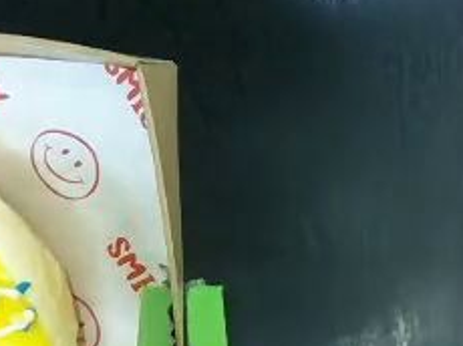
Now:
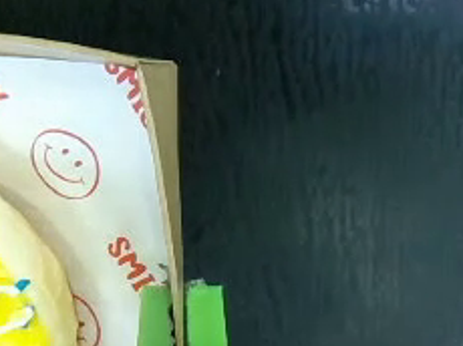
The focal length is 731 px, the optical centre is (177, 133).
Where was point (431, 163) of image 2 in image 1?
[359, 98]
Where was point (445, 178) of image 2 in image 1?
[372, 108]
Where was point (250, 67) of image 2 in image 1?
[209, 34]
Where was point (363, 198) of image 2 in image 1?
[309, 130]
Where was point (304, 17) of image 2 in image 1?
out of view
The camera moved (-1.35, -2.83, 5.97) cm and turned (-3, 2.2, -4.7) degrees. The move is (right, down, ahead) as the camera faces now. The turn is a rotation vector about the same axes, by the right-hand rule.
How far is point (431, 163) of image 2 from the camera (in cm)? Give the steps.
Same point in image 1: (359, 98)
Lens distortion: too large to triangulate
Depth ≈ 18.7 cm
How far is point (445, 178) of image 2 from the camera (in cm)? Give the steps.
Same point in image 1: (372, 108)
Lens distortion: too large to triangulate
Depth ≈ 18.9 cm
